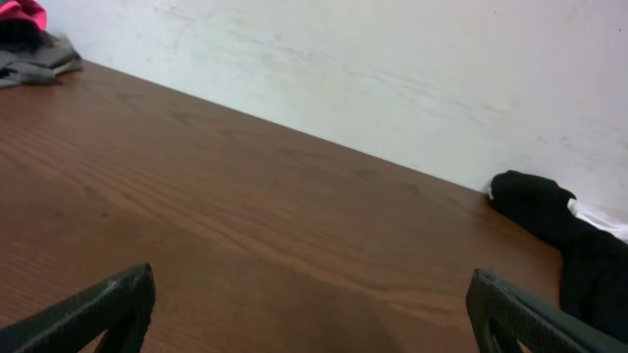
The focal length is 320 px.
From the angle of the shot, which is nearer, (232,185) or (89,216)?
(89,216)

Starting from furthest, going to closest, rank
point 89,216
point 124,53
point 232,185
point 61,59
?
1. point 124,53
2. point 61,59
3. point 232,185
4. point 89,216

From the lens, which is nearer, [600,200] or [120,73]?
[600,200]

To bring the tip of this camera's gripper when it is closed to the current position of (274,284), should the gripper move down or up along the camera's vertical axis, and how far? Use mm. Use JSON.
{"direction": "down", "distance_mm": 70}

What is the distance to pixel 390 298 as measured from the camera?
32.5 cm

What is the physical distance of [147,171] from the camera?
400mm

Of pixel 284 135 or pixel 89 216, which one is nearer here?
pixel 89 216

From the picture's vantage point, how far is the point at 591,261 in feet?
1.370

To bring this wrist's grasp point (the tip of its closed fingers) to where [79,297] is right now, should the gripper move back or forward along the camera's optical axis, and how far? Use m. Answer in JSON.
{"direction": "back", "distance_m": 0.025}

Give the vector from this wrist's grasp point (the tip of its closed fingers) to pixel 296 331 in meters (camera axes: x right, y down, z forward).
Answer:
(-0.012, 0.097, 0.172)

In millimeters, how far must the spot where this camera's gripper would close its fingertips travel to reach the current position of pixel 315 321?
208

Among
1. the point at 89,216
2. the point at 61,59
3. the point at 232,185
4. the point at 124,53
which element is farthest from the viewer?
the point at 124,53

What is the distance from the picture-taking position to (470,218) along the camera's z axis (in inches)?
20.09

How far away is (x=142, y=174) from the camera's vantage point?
0.392 m

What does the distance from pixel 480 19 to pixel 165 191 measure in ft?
1.697

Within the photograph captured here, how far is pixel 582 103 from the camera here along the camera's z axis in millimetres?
506

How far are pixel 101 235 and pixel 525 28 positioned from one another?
621mm

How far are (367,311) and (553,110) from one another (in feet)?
1.547

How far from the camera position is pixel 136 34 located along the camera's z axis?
24.33 inches

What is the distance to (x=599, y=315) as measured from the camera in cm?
35.1

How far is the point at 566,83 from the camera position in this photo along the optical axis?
0.499 m

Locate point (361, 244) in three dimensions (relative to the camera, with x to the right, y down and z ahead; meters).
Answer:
(0.061, 0.084, 0.385)

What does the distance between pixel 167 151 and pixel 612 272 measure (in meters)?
0.598

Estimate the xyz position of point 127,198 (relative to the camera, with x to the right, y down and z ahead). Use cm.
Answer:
(-20.3, 2.6, 35.0)

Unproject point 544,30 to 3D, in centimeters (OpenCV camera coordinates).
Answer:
(35.2, -21.8, 47.5)

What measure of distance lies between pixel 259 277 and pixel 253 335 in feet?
0.197

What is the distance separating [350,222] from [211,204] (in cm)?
17.7
